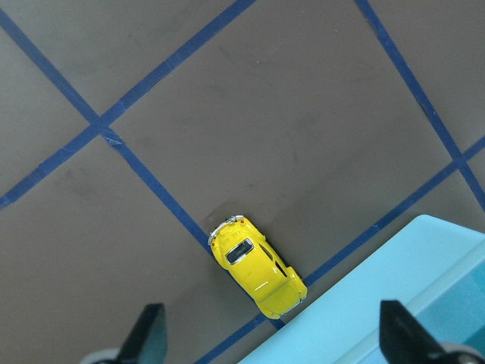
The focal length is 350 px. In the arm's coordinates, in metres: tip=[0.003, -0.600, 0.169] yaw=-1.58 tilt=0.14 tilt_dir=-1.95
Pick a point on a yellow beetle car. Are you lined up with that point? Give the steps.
Yellow beetle car: pixel (241, 249)
Spot straight below the gripper: (233, 216)
Offset right in the picture ≈ 0.003 m
Offset up in the picture ≈ -0.022 m
Picture right, in the arm's axes = (cos(yaw), sin(yaw)) = (cos(-1.58), sin(-1.58)) = (-0.009, -1.000)
Picture up, in the arm's axes = (-sin(yaw), cos(yaw)) = (1.000, -0.009)
Move = offset right * picture right + offset up * picture up = 0.003 * (-0.009, -1.000) + (-0.022) * (1.000, -0.009) = (-0.022, -0.003) m
Target = tip + move = (0.003, -0.600) + (-0.022, -0.003) = (-0.019, -0.603) m
Distance to move = sqrt((-0.022)^2 + (-0.003)^2) = 0.022 m
Lined up (within 0.02 m)? 0.022 >= 0.02, so no
